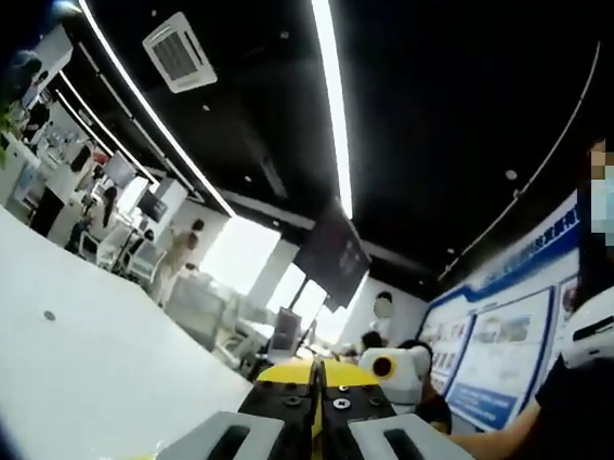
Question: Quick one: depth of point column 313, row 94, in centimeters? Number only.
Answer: 201.8

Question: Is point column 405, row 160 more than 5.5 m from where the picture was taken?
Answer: no

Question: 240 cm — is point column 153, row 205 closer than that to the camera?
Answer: no

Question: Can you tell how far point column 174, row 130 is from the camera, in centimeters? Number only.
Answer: 341.4

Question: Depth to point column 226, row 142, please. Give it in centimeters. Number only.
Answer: 326.4

